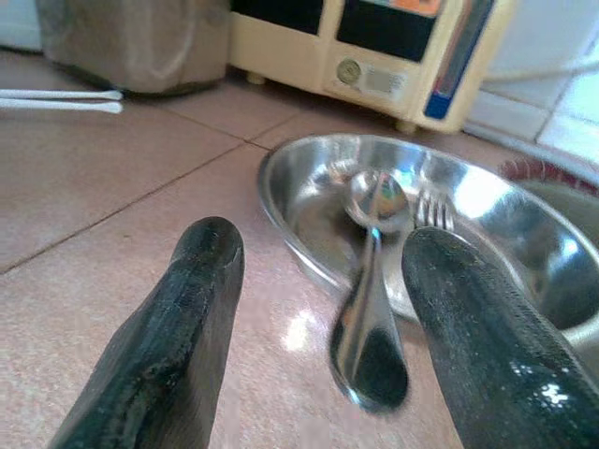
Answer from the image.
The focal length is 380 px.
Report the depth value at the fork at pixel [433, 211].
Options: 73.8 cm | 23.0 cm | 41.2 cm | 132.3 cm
23.0 cm

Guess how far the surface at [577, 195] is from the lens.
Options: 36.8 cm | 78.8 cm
36.8 cm

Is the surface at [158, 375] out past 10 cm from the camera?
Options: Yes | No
No

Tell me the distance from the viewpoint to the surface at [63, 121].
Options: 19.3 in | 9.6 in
9.6 in

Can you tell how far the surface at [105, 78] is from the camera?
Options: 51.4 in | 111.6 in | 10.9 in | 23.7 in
10.9 in

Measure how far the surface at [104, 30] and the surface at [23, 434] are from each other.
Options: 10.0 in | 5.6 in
10.0 in

